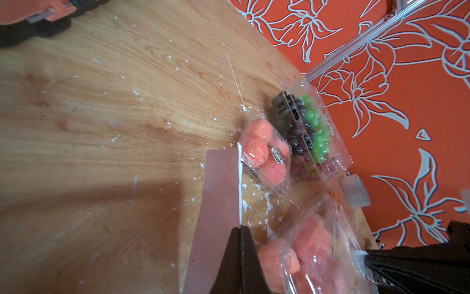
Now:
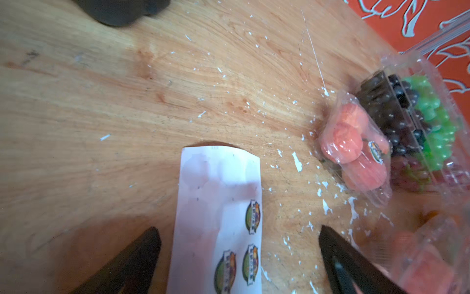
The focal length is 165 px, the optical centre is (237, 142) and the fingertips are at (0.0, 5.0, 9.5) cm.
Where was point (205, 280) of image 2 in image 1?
out of view
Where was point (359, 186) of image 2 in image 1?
[268, 183]
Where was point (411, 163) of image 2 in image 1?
[305, 159]
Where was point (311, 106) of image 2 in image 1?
[231, 121]
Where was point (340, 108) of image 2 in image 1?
[251, 123]
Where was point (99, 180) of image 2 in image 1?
out of view
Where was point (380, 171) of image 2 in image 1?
[281, 169]
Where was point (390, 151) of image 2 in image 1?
[290, 153]
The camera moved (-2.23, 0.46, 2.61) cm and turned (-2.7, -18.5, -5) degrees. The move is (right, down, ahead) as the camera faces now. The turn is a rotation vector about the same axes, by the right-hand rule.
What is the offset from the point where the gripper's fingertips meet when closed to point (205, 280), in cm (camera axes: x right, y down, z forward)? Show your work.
Match in image 1: out of view, so can't triangulate
Depth ≈ 9.2 cm
Right of the camera ≈ -1.8 cm
Down from the camera ≈ 7.3 cm
From the fingertips = (right, down, depth) - fingertips = (-1.8, 7.3, 9.2) - (0.0, 5.0, 9.5) = (-1.8, 2.3, -0.3) cm
Between the fingers? no
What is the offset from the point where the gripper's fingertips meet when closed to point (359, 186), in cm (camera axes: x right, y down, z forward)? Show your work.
Match in image 1: (268, 183)
Lens distortion: small
Corrected for the turn = (268, 183) rotated by (2.7, 18.5, 5) degrees = (324, 184)
Shift in x = 324 - 359 = -35 px
Pixels from centre = 324 - 237 = 87 px
Depth = (focal length * move right - pixels from centre * move ahead) / shift = (165 * (-2.23) - 87 * 2.61) / (-35) = (-367.95 - 227.07) / (-35) = -595.02 / (-35) = 17.0 cm
Right of the camera ≈ 12.6 cm
Down from the camera ≈ 4.3 cm
From the fingertips = (right, down, depth) - fingertips = (12.6, 4.3, 17.0) - (0.0, 5.0, 9.5) = (12.6, -0.7, 7.5) cm
Between the fingers? no
